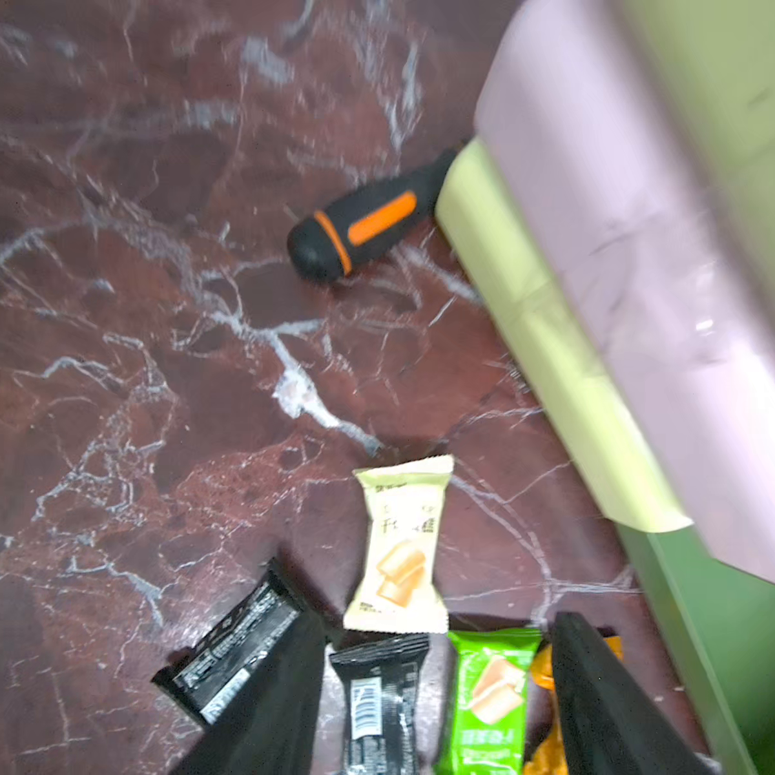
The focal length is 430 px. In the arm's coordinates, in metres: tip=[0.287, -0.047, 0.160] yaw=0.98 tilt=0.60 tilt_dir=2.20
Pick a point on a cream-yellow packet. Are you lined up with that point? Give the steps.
Cream-yellow packet: at (396, 604)
Where the gripper would land if it went straight down: (378, 513)
Offset right in the picture ≈ 0.011 m
Offset up in the picture ≈ -0.045 m
Picture right, in the arm's axes = (cos(yaw), sin(yaw)) = (cos(0.98), sin(0.98)) = (0.557, 0.830)
Picture up, in the arm's axes = (-sin(yaw), cos(yaw)) = (-0.830, 0.557)
Move = offset right * picture right + offset up * picture up = 0.011 * (0.557, 0.830) + (-0.045) * (-0.830, 0.557) = (0.043, -0.016) m
New position = tip + move = (0.287, -0.047) + (0.043, -0.016) = (0.330, -0.063) m
Length of the move = sqrt(0.043^2 + (-0.016)^2) = 0.046 m
Lined up (within 0.02 m)? 0.046 >= 0.02, so no
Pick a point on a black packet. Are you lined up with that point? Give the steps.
Black packet: at (203, 682)
Where the gripper would land if it went straight down: (378, 513)
Offset right in the picture ≈ -0.083 m
Offset up in the picture ≈ -0.072 m
Picture right, in the arm's axes = (cos(yaw), sin(yaw)) = (cos(0.98), sin(0.98)) = (0.557, 0.830)
Picture up, in the arm's axes = (-sin(yaw), cos(yaw)) = (-0.830, 0.557)
Move = offset right * picture right + offset up * picture up = -0.083 * (0.557, 0.830) + (-0.072) * (-0.830, 0.557) = (0.014, -0.109) m
New position = tip + move = (0.287, -0.047) + (0.014, -0.109) = (0.301, -0.156) m
Length of the move = sqrt(0.014^2 + (-0.109)^2) = 0.110 m
Lined up (within 0.02 m)? 0.110 >= 0.02, so no
